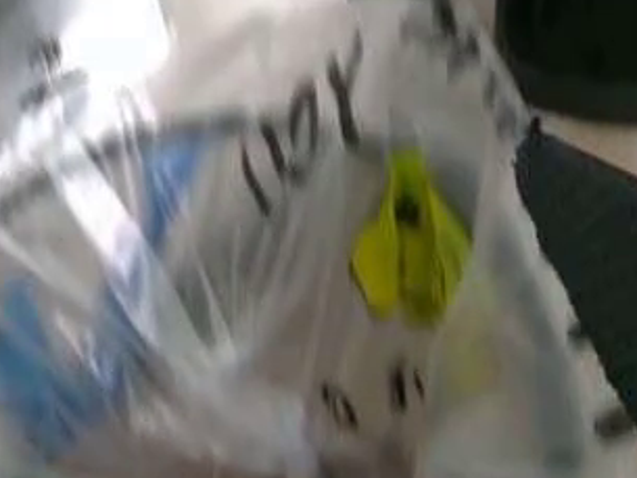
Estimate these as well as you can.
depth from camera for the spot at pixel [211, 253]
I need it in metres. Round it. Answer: 0.31
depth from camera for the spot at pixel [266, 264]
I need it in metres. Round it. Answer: 0.30
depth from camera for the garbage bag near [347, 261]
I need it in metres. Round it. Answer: 0.29
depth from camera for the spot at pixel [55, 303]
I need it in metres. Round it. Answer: 0.30
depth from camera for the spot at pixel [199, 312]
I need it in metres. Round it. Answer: 0.32
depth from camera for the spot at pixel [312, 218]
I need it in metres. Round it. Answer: 0.28
